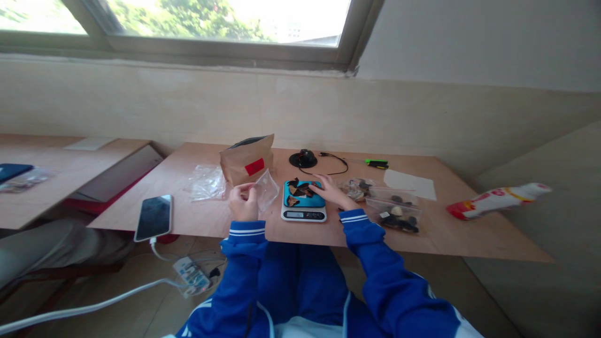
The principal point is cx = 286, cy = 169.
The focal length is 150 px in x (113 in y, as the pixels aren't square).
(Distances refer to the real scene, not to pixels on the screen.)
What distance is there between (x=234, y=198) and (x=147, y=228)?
0.296 meters

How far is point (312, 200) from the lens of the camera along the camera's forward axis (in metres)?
0.465

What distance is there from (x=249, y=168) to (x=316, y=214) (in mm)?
274

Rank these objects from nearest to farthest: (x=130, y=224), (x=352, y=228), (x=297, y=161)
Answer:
(x=352, y=228) < (x=130, y=224) < (x=297, y=161)

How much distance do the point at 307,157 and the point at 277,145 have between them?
0.541 ft

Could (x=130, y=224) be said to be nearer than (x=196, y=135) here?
Yes

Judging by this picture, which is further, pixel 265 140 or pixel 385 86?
pixel 385 86

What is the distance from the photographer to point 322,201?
1.506 feet

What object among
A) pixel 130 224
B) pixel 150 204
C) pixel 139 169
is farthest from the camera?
pixel 139 169

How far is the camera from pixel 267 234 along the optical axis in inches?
16.37

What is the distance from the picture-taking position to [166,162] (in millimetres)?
624

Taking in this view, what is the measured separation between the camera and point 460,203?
18.04 inches

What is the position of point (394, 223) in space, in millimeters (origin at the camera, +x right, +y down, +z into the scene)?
(304, 200, 422)

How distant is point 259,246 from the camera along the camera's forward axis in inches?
10.89

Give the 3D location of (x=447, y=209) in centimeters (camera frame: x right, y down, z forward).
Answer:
(52.1, 16.9, 48.6)

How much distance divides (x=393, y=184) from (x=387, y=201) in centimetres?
15.3

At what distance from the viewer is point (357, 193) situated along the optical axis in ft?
1.597

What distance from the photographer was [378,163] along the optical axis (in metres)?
0.639

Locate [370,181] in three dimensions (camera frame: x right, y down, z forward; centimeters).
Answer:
(28.5, 5.2, 50.8)

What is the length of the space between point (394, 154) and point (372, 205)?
0.432 metres

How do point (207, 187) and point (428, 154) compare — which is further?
point (428, 154)

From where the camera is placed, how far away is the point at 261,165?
48.2 cm

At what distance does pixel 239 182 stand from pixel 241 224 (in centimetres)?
22.6
